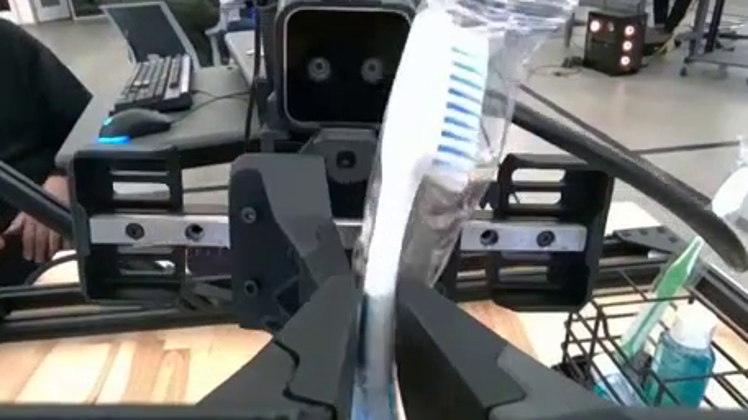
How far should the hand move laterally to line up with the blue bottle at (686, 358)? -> Best guess: 0.227 m to the right.
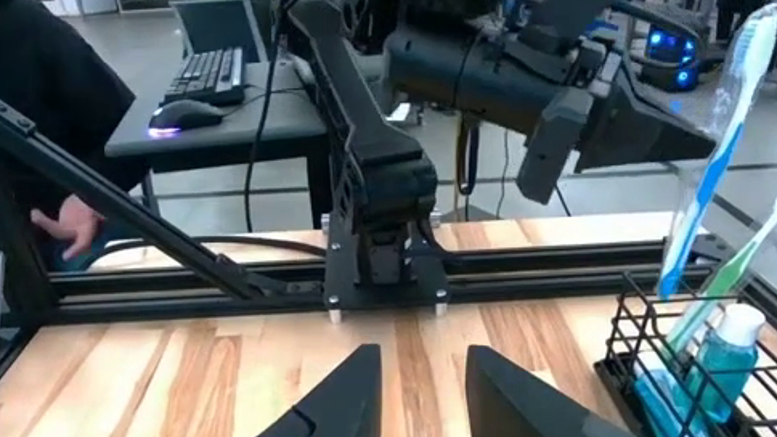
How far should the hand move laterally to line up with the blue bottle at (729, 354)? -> Best guess: 0.229 m to the right.
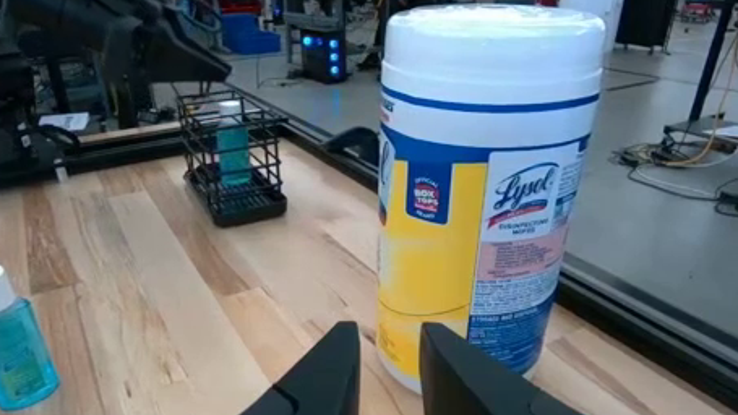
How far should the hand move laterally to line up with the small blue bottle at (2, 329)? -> Best guess: 0.202 m to the left.
